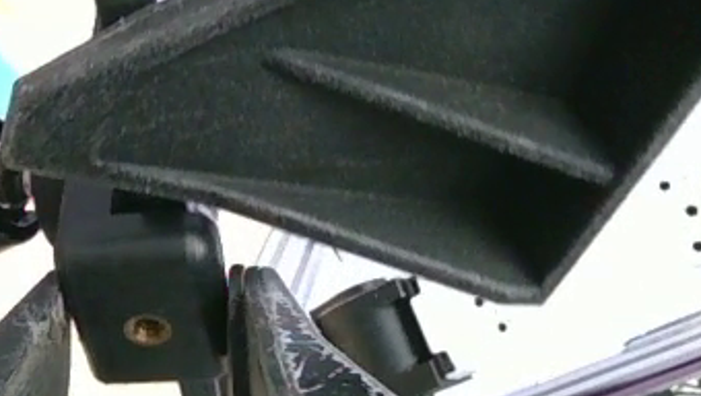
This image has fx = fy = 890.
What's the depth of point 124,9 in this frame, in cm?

11.2

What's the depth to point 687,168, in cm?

48.5

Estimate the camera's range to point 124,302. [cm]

12.3

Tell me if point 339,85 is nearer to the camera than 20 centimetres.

yes

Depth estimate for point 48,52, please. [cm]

57.8

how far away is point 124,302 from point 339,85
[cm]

4.3

